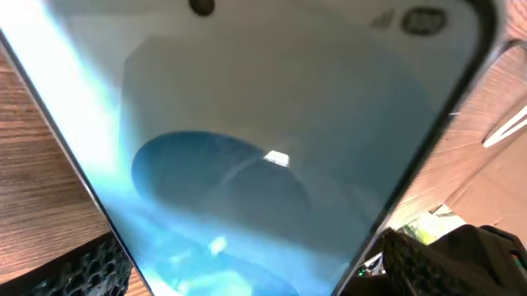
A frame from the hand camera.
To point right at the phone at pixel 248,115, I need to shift 0 cm left and 5 cm up.
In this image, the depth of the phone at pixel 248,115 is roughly 6 cm.
